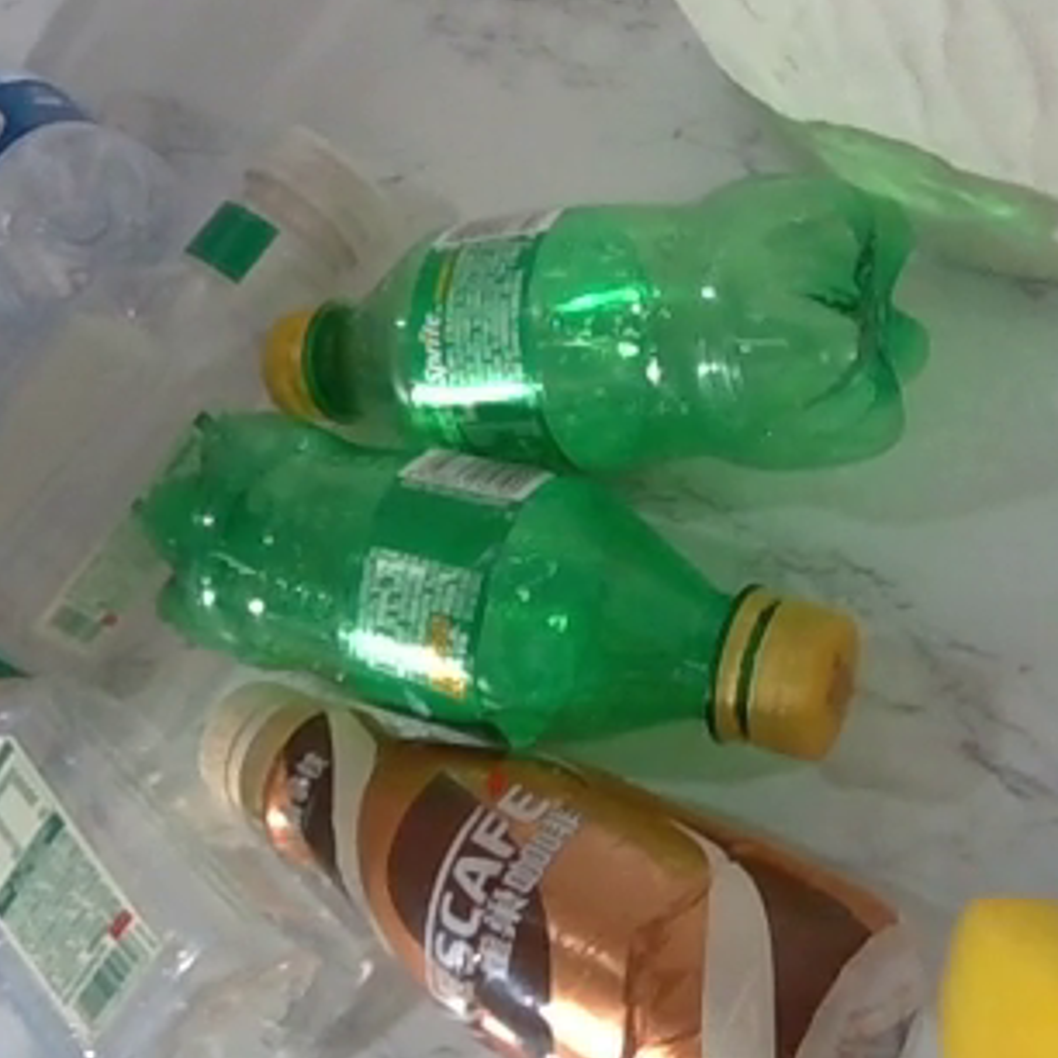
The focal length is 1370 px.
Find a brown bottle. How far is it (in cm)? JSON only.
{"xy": [710, 990], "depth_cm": 22.1}
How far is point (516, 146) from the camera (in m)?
0.39
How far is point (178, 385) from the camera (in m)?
0.35
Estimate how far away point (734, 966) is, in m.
0.22
